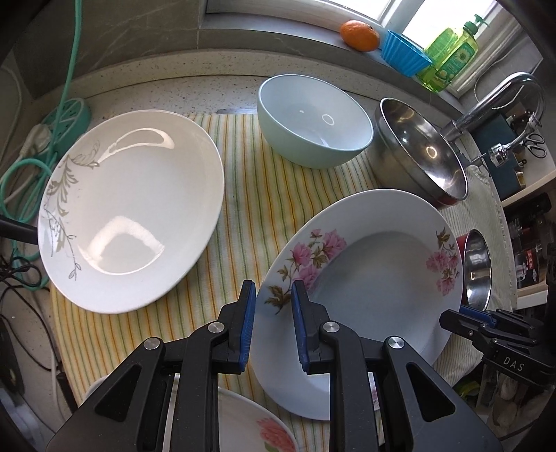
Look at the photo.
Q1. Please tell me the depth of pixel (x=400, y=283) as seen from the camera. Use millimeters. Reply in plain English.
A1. I'd estimate 157 millimeters.

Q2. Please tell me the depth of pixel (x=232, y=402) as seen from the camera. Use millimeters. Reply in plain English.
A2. I'd estimate 106 millimeters.

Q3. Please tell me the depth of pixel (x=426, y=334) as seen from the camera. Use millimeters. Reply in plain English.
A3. I'd estimate 150 millimeters.

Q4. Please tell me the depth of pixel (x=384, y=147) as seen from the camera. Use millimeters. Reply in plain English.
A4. I'd estimate 171 millimeters.

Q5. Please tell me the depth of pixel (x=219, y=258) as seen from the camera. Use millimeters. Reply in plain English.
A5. I'd estimate 159 millimeters.

